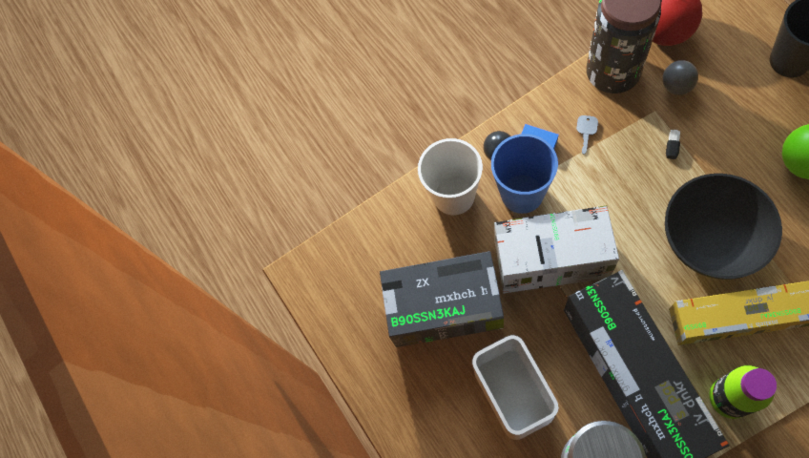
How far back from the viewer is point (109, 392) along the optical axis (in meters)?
0.450

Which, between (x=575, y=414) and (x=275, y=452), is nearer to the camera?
(x=275, y=452)

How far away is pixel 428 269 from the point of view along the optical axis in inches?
34.36

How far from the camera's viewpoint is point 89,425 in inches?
15.90

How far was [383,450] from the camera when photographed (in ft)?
2.857

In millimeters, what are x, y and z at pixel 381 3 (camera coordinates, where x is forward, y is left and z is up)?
(1806, 55, 532)

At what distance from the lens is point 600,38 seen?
89.7 cm

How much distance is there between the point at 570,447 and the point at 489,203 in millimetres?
328

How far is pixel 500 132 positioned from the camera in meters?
0.950

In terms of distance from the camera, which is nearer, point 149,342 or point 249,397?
point 149,342

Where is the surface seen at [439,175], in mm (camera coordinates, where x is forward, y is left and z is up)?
(953, -43, 67)

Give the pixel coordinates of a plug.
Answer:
(673,144)

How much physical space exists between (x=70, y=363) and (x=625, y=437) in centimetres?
52.6

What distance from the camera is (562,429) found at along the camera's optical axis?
85.6 centimetres

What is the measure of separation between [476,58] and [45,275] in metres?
1.374

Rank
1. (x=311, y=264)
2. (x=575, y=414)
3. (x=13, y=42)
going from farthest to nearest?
(x=13, y=42)
(x=311, y=264)
(x=575, y=414)

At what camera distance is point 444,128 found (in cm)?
167.6

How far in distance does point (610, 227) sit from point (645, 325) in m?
0.114
